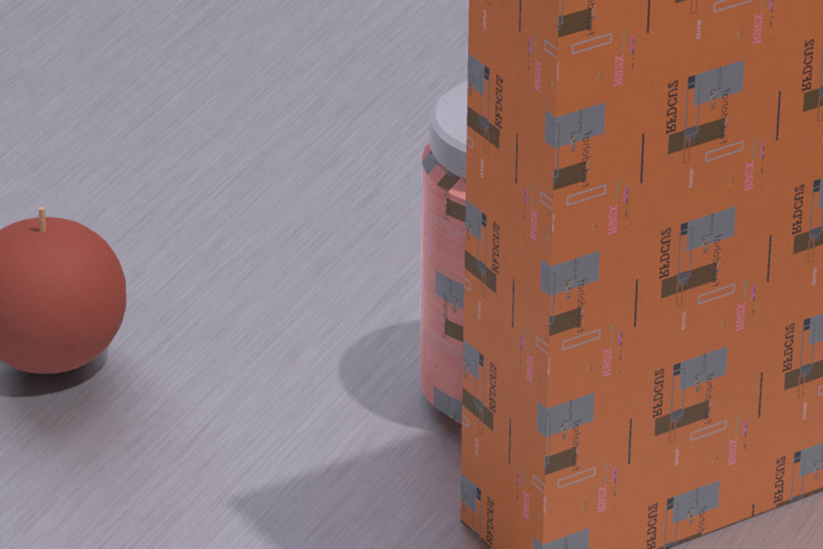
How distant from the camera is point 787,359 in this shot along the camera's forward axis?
4.588ft

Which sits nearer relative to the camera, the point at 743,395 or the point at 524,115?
the point at 524,115

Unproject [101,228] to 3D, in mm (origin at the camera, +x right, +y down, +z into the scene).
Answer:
(-130, -19, 1606)

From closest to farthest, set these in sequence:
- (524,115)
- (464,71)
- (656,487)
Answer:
1. (524,115)
2. (656,487)
3. (464,71)

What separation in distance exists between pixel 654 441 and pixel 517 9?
0.184m

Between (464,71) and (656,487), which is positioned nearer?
(656,487)

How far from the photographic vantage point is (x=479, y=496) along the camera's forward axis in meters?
1.403

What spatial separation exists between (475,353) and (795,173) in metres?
0.132

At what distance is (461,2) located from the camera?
5.861ft

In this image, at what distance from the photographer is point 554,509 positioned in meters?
1.367

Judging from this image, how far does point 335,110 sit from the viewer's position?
1696 millimetres

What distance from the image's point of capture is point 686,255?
1345mm

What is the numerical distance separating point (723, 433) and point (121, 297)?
25.2cm

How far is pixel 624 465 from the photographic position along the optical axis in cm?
137.7

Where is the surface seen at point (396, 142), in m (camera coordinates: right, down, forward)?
(-0.007, -0.057, 1.671)

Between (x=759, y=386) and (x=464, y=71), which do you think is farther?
(x=464, y=71)

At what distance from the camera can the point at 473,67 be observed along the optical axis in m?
1.320

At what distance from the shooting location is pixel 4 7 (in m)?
1.779

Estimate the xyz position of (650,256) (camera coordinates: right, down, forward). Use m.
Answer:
(0.083, -0.006, 1.336)

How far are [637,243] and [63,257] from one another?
26.0 centimetres

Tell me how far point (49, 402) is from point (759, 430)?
0.282 m

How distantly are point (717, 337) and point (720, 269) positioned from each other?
2.8 cm

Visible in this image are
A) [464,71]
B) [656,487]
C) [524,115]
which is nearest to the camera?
[524,115]
